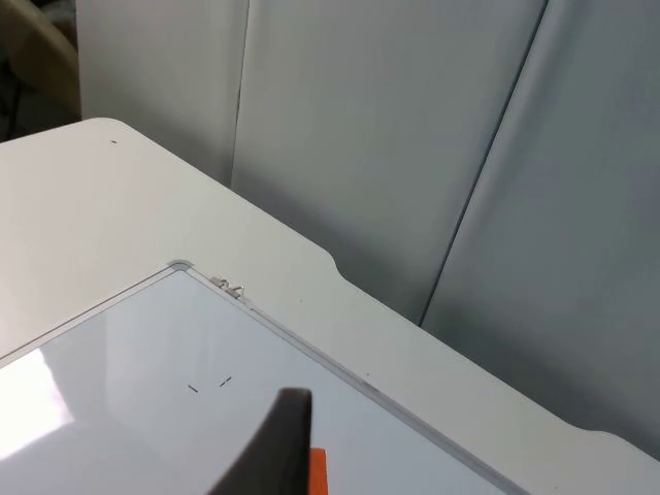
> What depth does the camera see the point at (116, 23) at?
roughly 103.9 cm
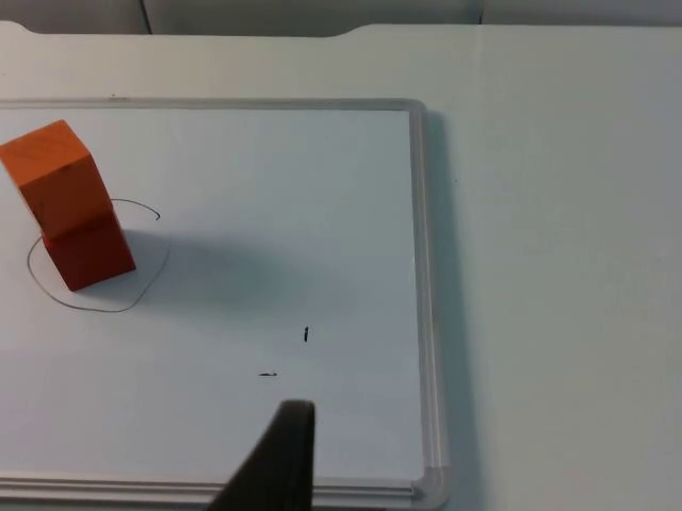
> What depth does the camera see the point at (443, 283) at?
roughly 48.1 cm
